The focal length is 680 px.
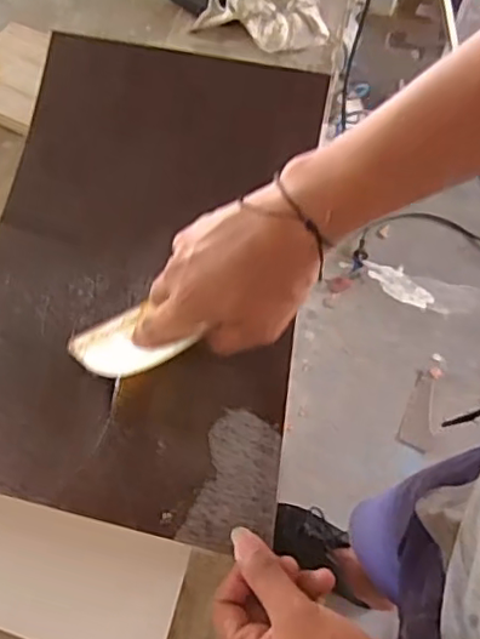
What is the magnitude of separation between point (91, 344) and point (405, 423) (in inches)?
41.61

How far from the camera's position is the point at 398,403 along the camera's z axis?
58.50 inches

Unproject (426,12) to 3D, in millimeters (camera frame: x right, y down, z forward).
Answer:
(533, -902, 2060)

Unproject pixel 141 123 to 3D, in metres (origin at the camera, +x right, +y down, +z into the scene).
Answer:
(-0.090, -0.177, 0.597)

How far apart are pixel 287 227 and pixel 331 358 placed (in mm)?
1169

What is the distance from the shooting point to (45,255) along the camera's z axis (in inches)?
21.19

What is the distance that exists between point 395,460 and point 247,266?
43.47 inches

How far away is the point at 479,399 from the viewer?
4.737 feet

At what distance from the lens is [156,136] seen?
59.8cm

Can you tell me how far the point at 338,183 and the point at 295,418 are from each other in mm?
1089

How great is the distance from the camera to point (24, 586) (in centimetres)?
44.4

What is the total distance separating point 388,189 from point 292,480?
1034mm

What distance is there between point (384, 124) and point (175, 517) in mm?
263

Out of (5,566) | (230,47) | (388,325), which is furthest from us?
(388,325)

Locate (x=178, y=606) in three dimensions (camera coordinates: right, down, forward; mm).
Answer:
(-43, 192, 461)

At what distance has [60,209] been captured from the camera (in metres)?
0.56

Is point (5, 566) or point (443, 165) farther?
point (5, 566)

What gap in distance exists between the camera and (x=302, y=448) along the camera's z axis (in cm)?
139.2

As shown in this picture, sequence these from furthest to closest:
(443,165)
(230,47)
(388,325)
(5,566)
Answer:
1. (388,325)
2. (230,47)
3. (5,566)
4. (443,165)

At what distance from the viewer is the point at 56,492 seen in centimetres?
42.1

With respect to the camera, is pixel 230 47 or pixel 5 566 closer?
pixel 5 566

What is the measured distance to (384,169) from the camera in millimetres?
368
